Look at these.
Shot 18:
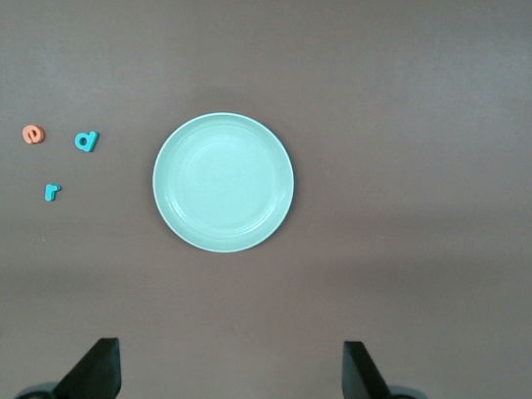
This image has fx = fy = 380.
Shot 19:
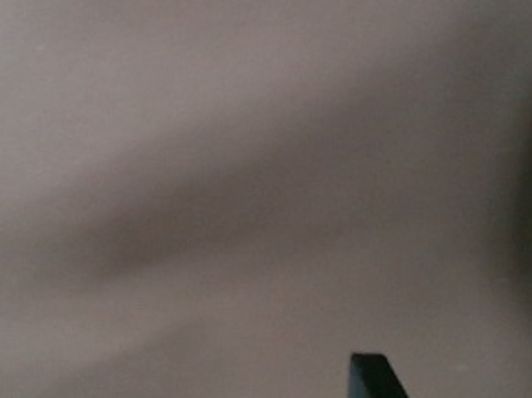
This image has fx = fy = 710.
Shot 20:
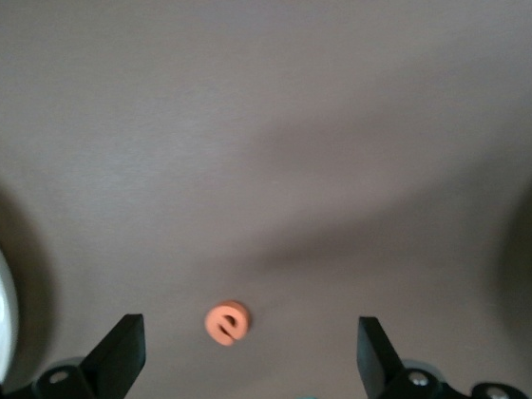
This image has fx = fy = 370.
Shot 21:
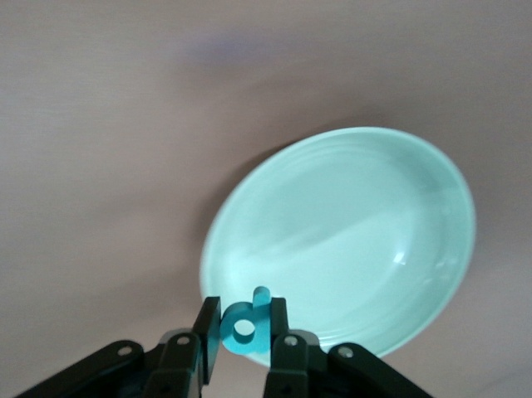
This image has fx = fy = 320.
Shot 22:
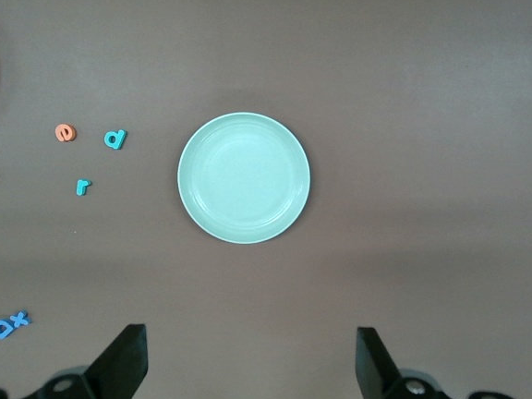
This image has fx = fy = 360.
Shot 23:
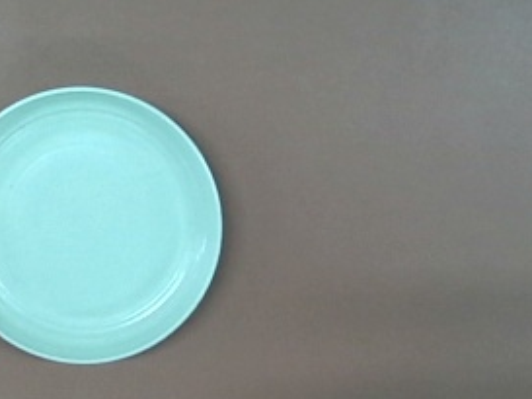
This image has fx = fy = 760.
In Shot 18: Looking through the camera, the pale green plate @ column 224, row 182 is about 55.9 centimeters away.
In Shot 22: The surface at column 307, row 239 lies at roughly 58.0 centimeters from the camera.
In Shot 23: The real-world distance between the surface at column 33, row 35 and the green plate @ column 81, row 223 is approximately 13.7 centimeters.
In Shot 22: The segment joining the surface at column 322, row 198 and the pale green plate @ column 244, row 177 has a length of 12.8 centimeters.
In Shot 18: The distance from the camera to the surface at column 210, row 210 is 56.4 centimeters.
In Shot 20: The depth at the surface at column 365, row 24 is 20.1 centimeters.
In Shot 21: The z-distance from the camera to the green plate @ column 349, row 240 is 24.5 centimeters.
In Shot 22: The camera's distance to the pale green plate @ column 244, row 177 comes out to 56.1 centimeters.
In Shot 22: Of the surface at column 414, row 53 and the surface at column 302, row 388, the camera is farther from the surface at column 302, row 388.
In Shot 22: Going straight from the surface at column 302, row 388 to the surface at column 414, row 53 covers 58.5 centimeters.
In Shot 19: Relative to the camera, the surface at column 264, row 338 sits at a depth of 22.4 centimeters.
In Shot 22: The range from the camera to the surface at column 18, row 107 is 55.2 centimeters.
